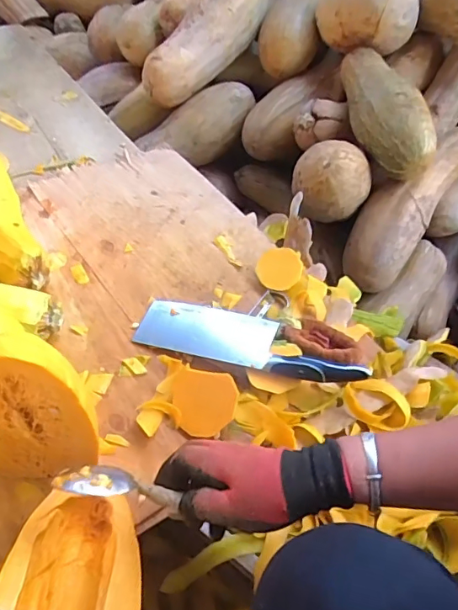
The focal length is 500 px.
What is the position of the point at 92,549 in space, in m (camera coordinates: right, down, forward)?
(-0.131, 0.236, 0.472)

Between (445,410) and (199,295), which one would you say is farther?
(199,295)

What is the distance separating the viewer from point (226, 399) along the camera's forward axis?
55.7 centimetres

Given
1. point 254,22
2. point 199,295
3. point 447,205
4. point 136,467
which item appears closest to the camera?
point 136,467

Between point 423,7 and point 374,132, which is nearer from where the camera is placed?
point 374,132

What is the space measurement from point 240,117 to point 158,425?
0.718 meters

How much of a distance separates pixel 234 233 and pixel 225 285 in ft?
0.346

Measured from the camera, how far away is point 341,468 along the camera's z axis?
15.36 inches

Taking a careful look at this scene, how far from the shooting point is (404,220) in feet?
2.790

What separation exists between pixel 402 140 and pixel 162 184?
0.385 meters

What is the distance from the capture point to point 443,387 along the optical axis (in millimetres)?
592

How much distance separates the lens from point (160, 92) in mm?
1025

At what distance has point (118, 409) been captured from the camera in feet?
1.937

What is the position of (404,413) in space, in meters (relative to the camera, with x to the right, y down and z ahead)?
(0.201, 0.125, 0.557)

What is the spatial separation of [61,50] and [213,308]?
1.176 meters

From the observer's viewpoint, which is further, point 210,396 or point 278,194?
point 278,194

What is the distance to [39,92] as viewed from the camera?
1.049 metres

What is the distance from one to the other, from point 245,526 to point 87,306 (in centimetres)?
39.3

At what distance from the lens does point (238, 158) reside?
3.602 ft

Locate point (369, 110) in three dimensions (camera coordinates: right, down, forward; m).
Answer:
(0.232, -0.317, 0.847)

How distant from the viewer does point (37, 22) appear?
1609 mm

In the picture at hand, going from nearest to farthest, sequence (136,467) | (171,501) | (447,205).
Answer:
(171,501), (136,467), (447,205)

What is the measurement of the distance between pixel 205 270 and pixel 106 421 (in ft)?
0.838
